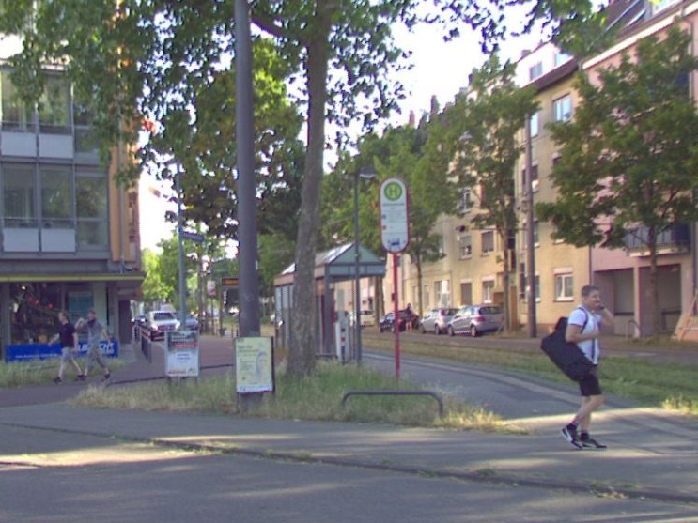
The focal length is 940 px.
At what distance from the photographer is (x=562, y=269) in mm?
48352

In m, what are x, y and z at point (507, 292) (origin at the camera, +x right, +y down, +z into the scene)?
(7.32, 1.50, 47.62)

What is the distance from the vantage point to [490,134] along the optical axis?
56.7 metres

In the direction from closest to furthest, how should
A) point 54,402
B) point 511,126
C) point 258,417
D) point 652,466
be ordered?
1. point 652,466
2. point 258,417
3. point 54,402
4. point 511,126

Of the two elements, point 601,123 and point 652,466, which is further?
point 601,123

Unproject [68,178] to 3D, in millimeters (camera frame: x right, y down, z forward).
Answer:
(-8796, -2595, 28657)

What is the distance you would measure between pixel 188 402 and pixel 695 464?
339 inches

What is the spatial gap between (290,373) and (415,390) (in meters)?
2.56

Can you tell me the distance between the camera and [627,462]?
9524 mm

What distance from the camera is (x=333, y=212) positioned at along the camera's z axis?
2554 inches

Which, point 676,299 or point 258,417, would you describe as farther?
point 676,299

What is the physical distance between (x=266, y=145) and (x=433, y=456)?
27.2 m

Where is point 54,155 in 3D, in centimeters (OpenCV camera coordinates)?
(-868, -312, 2696)

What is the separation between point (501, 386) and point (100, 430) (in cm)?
721

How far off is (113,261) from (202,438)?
1754 centimetres

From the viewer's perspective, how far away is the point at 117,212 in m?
28.1

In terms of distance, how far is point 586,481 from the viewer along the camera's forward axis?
844 cm

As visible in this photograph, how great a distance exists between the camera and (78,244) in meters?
27.8

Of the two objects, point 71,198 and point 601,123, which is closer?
point 71,198

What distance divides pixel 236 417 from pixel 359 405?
6.06 ft

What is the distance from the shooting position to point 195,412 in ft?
49.2

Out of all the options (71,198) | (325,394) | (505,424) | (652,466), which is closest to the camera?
(652,466)

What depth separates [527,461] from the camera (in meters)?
9.54
